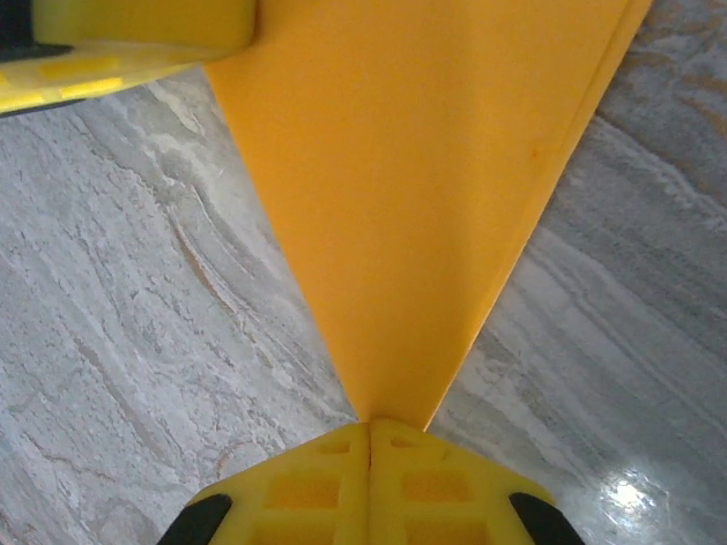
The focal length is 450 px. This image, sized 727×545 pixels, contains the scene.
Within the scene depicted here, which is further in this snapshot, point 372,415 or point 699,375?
point 372,415

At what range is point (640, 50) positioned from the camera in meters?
0.059

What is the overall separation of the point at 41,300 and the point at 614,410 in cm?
15.2

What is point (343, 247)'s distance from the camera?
84 mm

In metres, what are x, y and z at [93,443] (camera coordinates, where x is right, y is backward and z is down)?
(-0.087, -0.145, 0.056)

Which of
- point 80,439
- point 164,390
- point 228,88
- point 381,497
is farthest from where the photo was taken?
point 80,439

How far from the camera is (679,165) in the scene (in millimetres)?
61

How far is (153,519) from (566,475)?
127mm

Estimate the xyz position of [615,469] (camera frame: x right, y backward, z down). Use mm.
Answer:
(43, -75, 33)

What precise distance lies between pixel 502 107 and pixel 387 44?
0.068 ft

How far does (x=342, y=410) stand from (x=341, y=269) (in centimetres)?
3.3

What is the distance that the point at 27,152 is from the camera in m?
0.119

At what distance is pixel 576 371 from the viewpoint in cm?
7.4

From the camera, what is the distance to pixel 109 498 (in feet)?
0.491

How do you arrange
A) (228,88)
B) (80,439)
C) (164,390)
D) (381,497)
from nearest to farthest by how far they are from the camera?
1. (381,497)
2. (228,88)
3. (164,390)
4. (80,439)

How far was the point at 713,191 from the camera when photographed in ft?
0.197

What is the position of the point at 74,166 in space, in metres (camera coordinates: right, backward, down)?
(-0.073, -0.113, -0.027)

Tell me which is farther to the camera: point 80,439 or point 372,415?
point 80,439

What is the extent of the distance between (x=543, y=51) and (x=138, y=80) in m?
0.068

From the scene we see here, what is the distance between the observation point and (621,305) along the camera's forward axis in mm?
68

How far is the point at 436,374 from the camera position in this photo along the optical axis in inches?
3.30

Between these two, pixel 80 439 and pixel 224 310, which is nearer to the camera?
pixel 224 310

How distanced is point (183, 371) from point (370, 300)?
61 mm
